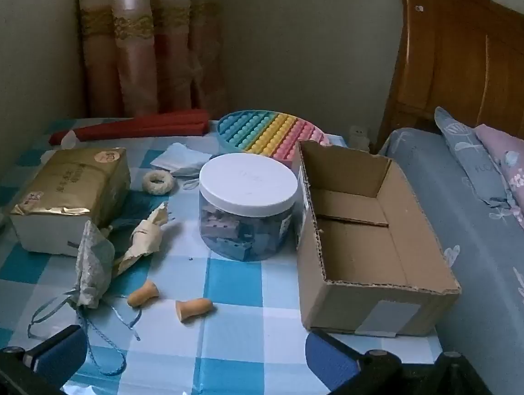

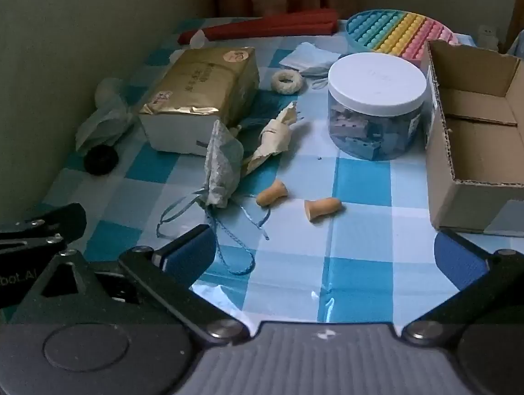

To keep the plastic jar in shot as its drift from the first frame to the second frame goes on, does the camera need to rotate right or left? Right.
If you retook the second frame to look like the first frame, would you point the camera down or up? Up.
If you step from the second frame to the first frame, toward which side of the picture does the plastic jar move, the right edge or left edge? Left edge.
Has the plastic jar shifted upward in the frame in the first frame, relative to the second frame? No.
